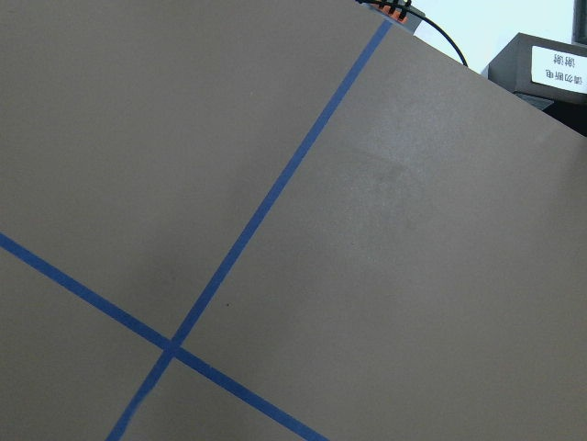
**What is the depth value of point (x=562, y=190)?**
436 mm

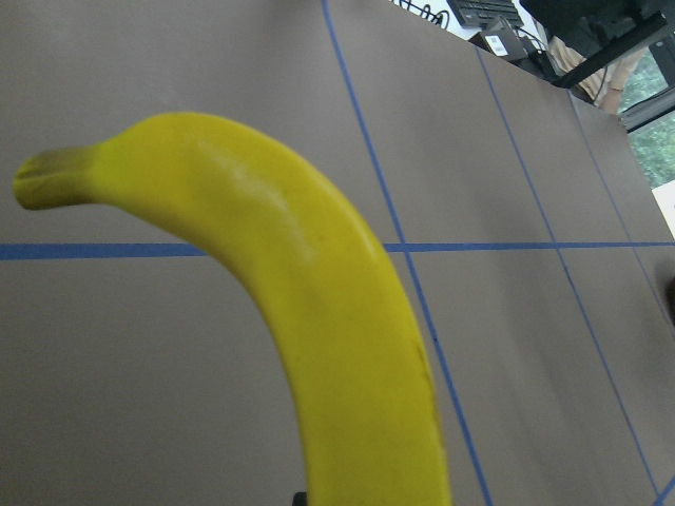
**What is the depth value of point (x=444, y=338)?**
526 mm

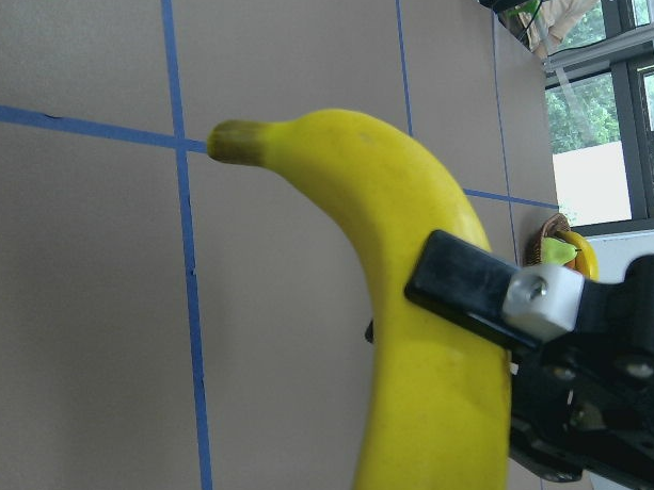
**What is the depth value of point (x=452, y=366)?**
140 mm

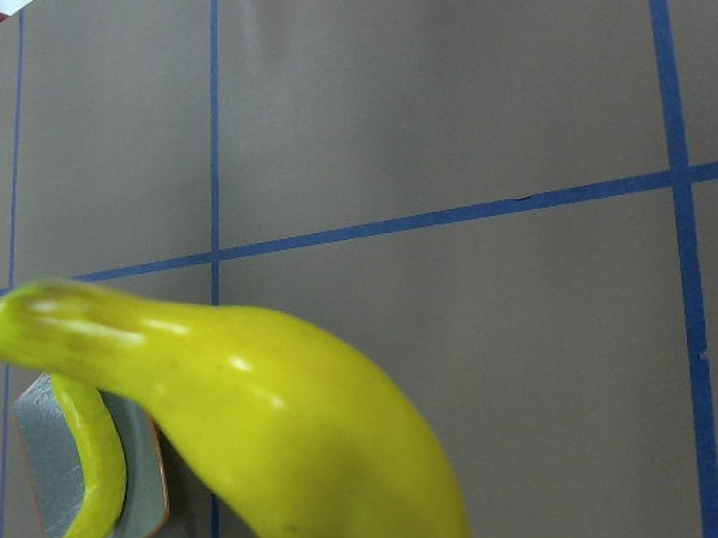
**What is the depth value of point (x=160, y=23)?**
719 mm

